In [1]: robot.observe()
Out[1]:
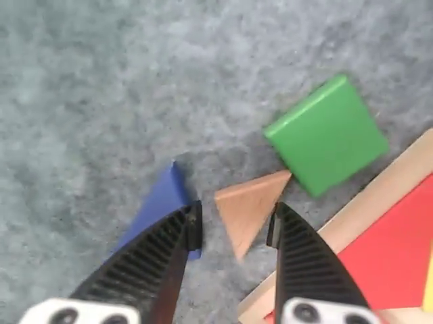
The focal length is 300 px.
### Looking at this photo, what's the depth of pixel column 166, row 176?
12.2 cm, roughly.

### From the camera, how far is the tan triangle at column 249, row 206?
Somewhere near 12.8 cm.

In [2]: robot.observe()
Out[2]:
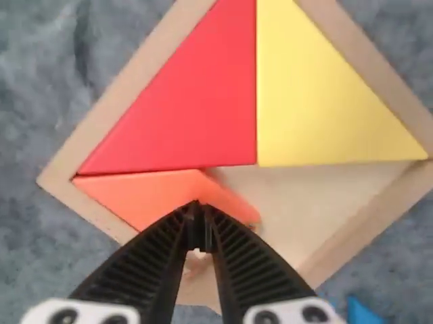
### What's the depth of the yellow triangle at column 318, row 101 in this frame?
The depth is 11.2 cm.

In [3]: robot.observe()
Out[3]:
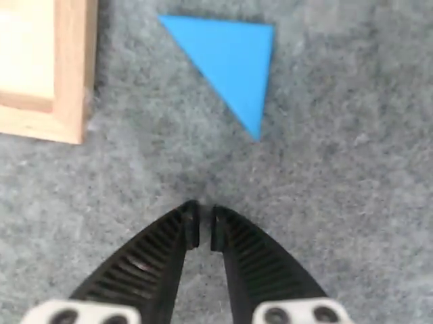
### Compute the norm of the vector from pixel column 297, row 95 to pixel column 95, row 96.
Close to 6.8 cm.

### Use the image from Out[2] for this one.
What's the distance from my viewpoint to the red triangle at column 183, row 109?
It's about 11.0 cm away.

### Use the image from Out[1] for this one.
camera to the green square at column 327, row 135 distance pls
The camera is 11.6 cm from the green square at column 327, row 135.

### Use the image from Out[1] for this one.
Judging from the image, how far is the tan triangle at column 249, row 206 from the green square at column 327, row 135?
Just about 4.2 cm.

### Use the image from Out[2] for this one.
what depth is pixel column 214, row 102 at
Maybe 11.0 cm.

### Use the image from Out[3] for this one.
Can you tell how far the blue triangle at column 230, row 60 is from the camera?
9.1 cm or so.

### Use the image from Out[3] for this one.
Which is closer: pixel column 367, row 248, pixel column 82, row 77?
Pixel column 82, row 77 is in front.

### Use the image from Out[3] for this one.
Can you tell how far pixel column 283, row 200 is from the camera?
That's 11.7 cm.

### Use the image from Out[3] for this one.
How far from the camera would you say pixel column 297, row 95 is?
Close to 10.4 cm.

